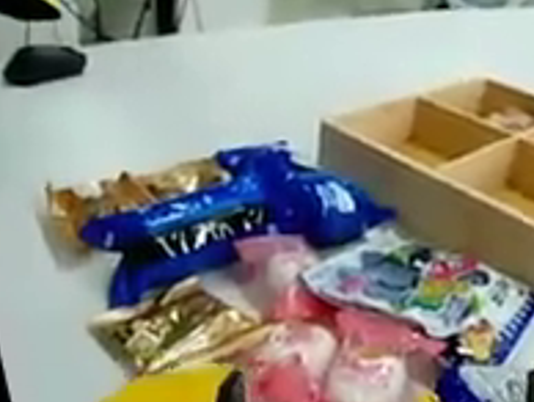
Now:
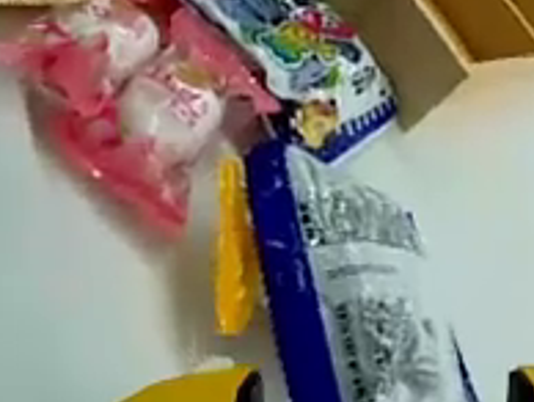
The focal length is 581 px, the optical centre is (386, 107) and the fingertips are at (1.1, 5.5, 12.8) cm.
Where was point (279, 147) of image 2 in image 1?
[455, 371]
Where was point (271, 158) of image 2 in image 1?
[453, 381]
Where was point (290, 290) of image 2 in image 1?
out of view
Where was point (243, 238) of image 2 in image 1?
out of view
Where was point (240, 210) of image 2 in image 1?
out of view
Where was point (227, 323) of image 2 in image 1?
out of view
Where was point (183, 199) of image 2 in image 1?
out of view
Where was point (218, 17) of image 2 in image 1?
[370, 304]
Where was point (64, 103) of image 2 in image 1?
out of view
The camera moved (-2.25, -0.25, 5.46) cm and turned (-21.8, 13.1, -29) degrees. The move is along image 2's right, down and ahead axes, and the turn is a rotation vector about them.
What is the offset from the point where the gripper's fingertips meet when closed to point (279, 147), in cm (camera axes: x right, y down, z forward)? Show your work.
Match in image 1: (455, 371)
Lens distortion: too large to triangulate
Depth by eye ≈ 16.6 cm
Right of the camera = (x − centre x) × depth ÷ focal length = (279 − 386) × 16.6 ÷ 581 = -3.1 cm
Down from the camera = (y − centre y) × depth ÷ focal length = (147 − 107) × 16.6 ÷ 581 = 1.1 cm
From the fingertips = (right, down, depth) − fingertips = (-3.1, 1.1, 16.6) − (1.1, 5.5, 12.8) = (-4.2, -4.4, 3.8) cm
Between the fingers? no
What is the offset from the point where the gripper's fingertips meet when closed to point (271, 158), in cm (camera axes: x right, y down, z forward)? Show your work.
Match in image 1: (453, 381)
Lens distortion: too large to triangulate
Depth by eye ≈ 16.4 cm
Right of the camera = (x − centre x) × depth ÷ focal length = (271 − 386) × 16.4 ÷ 581 = -3.2 cm
Down from the camera = (y − centre y) × depth ÷ focal length = (158 − 107) × 16.4 ÷ 581 = 1.4 cm
From the fingertips = (right, down, depth) − fingertips = (-3.2, 1.4, 16.4) − (1.1, 5.5, 12.8) = (-4.3, -4.1, 3.6) cm
Between the fingers? no
